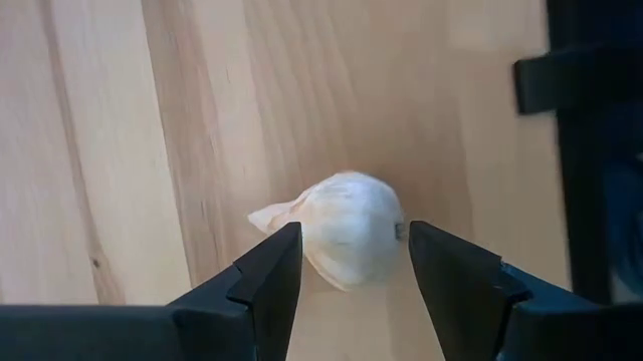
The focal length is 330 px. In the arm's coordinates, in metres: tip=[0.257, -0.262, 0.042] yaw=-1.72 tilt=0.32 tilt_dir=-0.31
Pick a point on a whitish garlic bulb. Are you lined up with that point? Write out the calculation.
Whitish garlic bulb: pixel (347, 210)
Where the gripper would land: (350, 235)
Offset right in the image ≈ 0.000 m
Offset up in the image ≈ 0.009 m
Image right, in the arm's axes = (cos(yaw), sin(yaw)) = (cos(-1.72), sin(-1.72)) = (-0.149, -0.989)
Image up, in the arm's axes = (-sin(yaw), cos(yaw)) = (0.989, -0.149)
Move = offset right × image right + offset up × image up = 0.000 × (-0.149, -0.989) + 0.009 × (0.989, -0.149) = (0.009, -0.001) m
New position = tip + move = (0.257, -0.262) + (0.009, -0.001) = (0.266, -0.263) m
Length of the move = √(0.009² + (-0.001)²) = 0.009 m
Lined up (within 0.02 m)? 0.009 < 0.02, so yes
